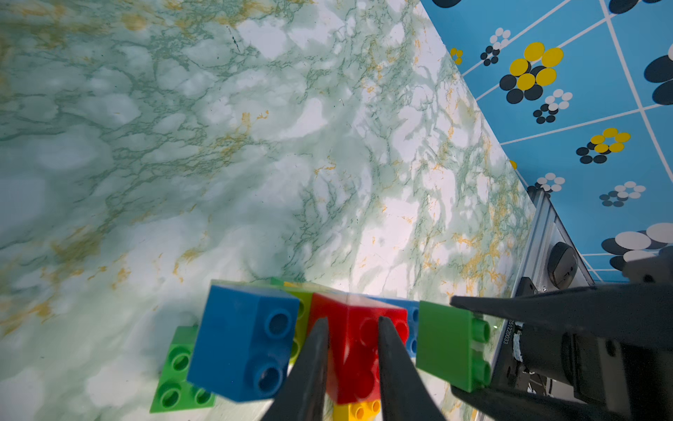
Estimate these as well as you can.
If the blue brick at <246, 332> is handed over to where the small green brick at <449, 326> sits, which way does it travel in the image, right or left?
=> Right.
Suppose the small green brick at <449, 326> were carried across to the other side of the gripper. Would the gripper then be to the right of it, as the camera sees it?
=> Yes.
